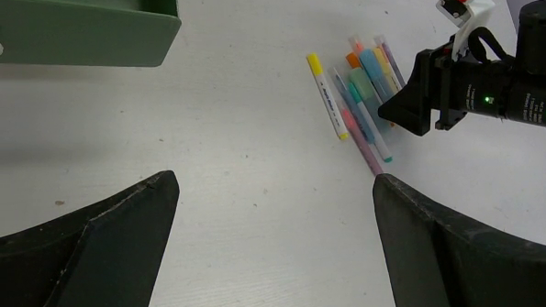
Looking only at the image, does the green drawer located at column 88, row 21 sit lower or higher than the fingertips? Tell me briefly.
The green drawer located at column 88, row 21 is higher in the image.
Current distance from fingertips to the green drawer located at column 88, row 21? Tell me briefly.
About 120 mm.
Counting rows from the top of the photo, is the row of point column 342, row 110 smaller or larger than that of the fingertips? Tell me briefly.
The row number is smaller for point column 342, row 110.
